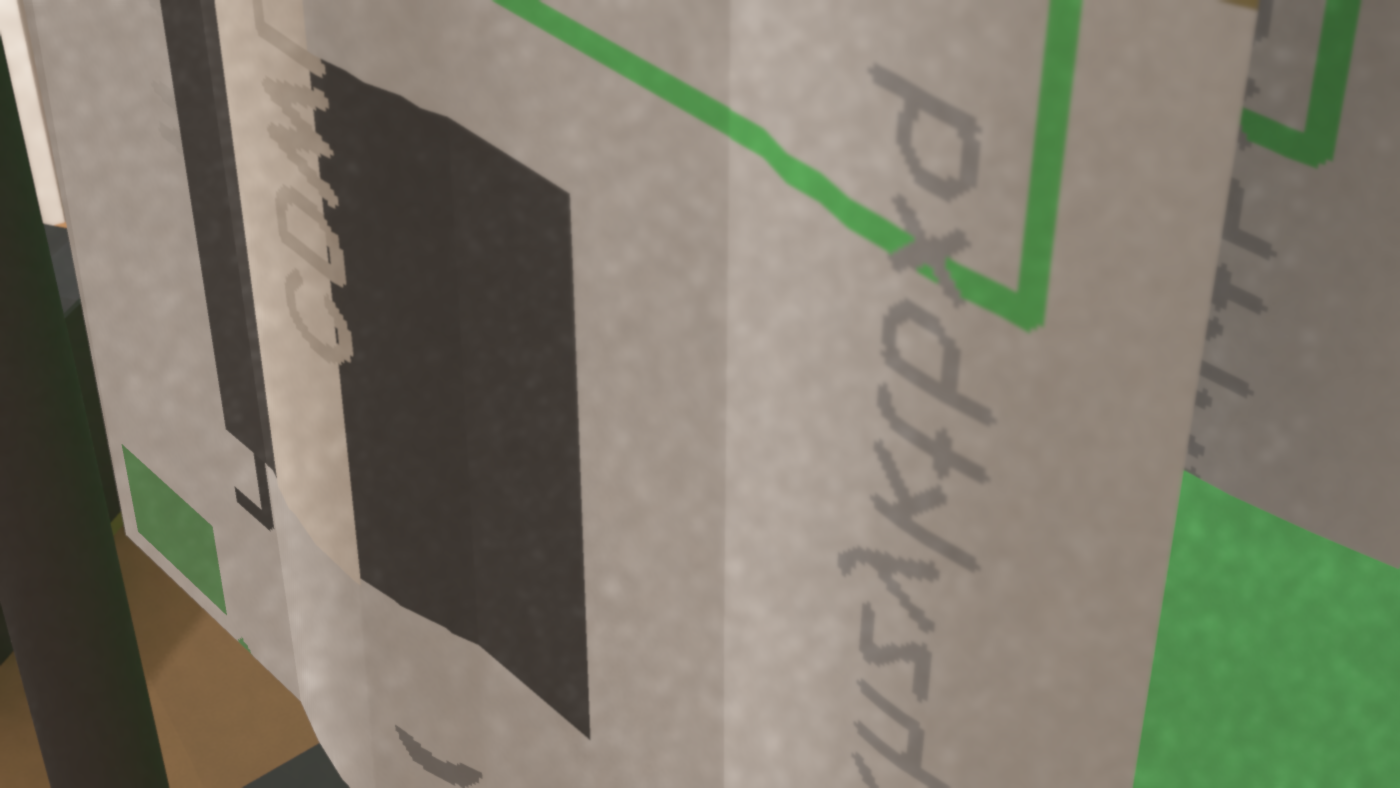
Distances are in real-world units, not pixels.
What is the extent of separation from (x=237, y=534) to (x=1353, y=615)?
197 millimetres

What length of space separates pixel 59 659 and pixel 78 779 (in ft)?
0.112

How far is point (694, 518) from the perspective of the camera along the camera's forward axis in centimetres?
21.2

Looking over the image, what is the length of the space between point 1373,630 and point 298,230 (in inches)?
8.76

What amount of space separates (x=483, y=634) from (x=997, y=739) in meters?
0.088

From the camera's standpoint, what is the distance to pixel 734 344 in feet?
0.640

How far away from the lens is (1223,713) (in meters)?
0.433

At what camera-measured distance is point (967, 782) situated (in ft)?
0.621

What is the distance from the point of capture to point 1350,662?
1.305 feet

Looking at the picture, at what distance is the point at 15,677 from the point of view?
0.581m

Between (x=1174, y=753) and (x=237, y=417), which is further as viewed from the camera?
(x=1174, y=753)

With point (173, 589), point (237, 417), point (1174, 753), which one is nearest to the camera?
point (237, 417)

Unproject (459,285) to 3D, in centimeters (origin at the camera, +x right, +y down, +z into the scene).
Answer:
(-2.4, -1.1, 22.9)

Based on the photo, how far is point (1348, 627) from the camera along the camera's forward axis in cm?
39.5

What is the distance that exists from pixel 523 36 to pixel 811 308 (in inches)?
1.59

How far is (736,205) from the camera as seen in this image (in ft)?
0.613

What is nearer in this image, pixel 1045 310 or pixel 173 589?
pixel 1045 310

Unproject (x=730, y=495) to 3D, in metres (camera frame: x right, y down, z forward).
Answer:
(0.003, 0.009, 0.205)

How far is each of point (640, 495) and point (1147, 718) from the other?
0.261 metres

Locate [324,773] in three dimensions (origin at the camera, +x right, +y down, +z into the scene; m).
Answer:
(-0.089, 0.090, 0.537)

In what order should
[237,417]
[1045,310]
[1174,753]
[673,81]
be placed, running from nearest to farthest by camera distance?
[1045,310]
[673,81]
[237,417]
[1174,753]

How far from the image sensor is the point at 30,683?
45.4 cm

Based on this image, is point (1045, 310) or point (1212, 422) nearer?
point (1045, 310)
